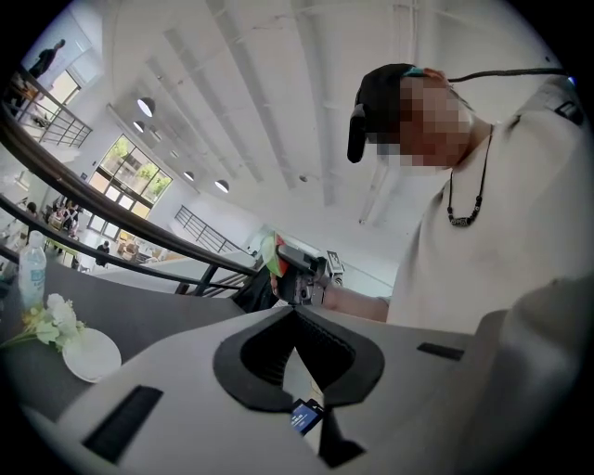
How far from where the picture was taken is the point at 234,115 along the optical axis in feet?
8.752

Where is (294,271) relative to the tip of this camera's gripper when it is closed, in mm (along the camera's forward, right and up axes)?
(204, -9, -25)

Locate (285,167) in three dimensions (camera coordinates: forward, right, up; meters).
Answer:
(3.784, -0.280, 2.010)

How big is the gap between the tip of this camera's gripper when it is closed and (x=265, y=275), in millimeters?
1123

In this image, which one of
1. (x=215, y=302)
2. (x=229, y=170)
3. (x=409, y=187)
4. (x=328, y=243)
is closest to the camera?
(x=215, y=302)

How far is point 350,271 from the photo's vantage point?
3.548m

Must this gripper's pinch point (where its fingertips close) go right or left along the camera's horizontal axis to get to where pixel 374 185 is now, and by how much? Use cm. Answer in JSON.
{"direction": "right", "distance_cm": 146.5}

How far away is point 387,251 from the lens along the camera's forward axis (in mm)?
3333

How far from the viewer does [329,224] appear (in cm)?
407.0

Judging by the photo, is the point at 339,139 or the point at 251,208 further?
the point at 251,208

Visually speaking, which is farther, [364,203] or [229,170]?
[229,170]

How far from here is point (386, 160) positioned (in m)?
1.744

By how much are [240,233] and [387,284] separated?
4.863 m

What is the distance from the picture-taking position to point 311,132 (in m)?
2.375

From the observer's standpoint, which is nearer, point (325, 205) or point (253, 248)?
point (325, 205)

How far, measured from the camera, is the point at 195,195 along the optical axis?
596.6cm

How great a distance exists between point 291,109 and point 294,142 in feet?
2.602

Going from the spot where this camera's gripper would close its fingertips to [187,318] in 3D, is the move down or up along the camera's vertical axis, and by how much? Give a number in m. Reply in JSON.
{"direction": "down", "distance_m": 0.319}

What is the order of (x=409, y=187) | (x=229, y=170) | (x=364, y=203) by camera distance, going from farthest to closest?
(x=229, y=170) → (x=364, y=203) → (x=409, y=187)

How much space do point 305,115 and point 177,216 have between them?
6796 mm

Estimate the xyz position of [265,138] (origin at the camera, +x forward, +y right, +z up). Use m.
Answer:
(3.002, -0.718, 2.430)

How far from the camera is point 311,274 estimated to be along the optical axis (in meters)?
0.304

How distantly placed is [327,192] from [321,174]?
0.681 metres

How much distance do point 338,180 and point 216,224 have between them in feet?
15.370

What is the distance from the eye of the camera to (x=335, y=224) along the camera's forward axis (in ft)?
13.122

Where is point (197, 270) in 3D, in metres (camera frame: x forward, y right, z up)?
(2.265, -1.817, -0.619)

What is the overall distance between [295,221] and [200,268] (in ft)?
9.694
